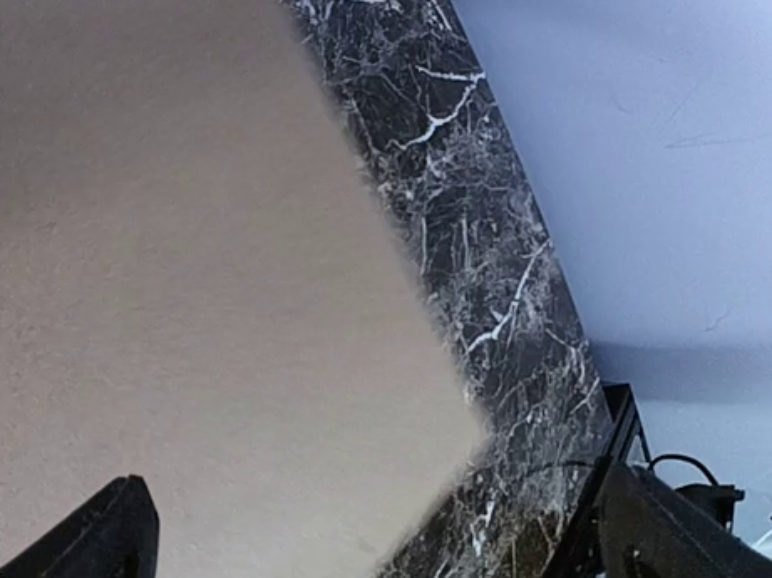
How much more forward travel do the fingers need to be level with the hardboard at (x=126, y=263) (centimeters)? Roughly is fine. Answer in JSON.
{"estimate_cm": 14}

